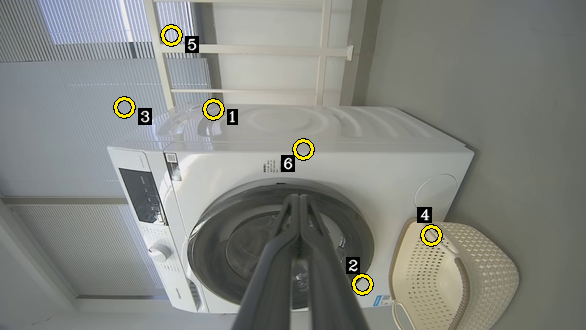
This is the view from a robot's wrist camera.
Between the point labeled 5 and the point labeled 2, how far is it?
about 1292 millimeters
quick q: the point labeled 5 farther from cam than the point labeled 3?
no
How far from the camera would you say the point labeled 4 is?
about 437 millimeters
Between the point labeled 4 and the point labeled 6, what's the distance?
about 304 millimeters
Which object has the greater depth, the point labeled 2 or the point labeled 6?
the point labeled 2
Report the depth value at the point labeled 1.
about 691 millimeters
